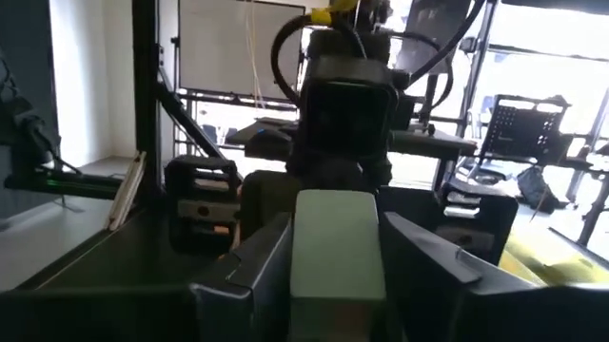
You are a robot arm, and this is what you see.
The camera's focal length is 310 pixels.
extra camera distance point (x=346, y=202) compared to point (x=422, y=239) = 32 millimetres.
point (x=135, y=113) observed depth = 550 millimetres.
closest between point (x=390, y=295) and point (x=127, y=144) = Point (x=390, y=295).
lens-to-point (x=393, y=271) distance = 92 millimetres.
point (x=409, y=296) depth = 82 millimetres.
